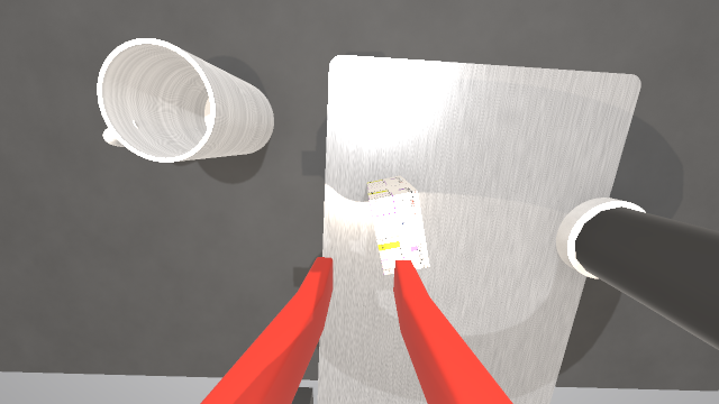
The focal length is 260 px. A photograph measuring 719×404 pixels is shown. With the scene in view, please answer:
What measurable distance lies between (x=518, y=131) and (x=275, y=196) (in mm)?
271

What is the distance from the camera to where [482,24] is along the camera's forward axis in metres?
0.25

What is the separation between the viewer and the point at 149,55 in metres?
0.17

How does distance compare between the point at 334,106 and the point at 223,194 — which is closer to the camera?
the point at 334,106

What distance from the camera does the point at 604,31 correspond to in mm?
255

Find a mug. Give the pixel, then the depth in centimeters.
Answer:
(176,104), 23.1 centimeters

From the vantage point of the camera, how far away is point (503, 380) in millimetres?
346

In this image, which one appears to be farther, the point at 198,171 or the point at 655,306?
the point at 198,171

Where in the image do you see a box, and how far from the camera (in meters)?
(398, 222), 0.201 meters

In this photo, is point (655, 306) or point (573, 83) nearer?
point (655, 306)

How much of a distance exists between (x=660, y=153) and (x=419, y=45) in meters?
0.28

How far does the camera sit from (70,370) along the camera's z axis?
1.161 ft

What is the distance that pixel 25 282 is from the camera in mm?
324

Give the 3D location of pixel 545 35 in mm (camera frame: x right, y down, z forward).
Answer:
(182, -164, 256)

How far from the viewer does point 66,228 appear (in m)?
0.31

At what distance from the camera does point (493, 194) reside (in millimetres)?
290

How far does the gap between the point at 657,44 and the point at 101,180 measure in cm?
59.9

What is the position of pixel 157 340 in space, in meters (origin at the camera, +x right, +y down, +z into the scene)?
(-0.264, 0.181, 0.341)

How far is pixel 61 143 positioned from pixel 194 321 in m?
0.25
